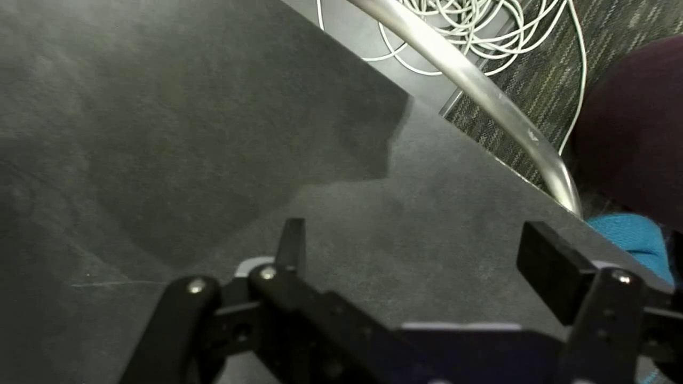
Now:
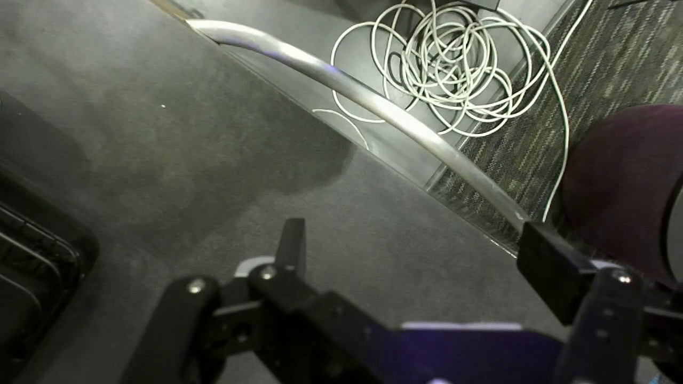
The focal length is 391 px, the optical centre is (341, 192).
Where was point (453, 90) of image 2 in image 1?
[457, 21]
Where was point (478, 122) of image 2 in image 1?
[484, 60]
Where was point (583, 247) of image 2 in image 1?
[595, 199]
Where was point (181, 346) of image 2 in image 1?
on the gripper
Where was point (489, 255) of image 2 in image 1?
[491, 180]
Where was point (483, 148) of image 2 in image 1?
hidden
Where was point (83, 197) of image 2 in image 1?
out of view
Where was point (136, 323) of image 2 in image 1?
[29, 271]
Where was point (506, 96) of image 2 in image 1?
[516, 27]
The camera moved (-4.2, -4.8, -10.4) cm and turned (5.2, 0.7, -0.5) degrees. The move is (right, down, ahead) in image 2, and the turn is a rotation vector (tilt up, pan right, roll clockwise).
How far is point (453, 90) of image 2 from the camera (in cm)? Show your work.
Same point in image 1: (457, 21)
Lens distortion: small
Without the rotation = (457, 21) rotated by (-5.2, -0.7, 0.5) degrees = (449, 63)
Disparity in y = 63 - 90 = -27 px
Pixels from centre = 63 - 192 = -129 px
Depth = (focal length × move down - pixels from centre × move ahead) / disparity = (391 × (-4.8) - (-129) × (-10.4)) / (-27) = (-1876.8 - 1341.6) / (-27) = -3218.4 / (-27) = 119.2 cm
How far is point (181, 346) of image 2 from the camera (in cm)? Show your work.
Same point in image 1: it moves with the camera, so can't triangulate
Estimated depth ≈ 8.4 cm
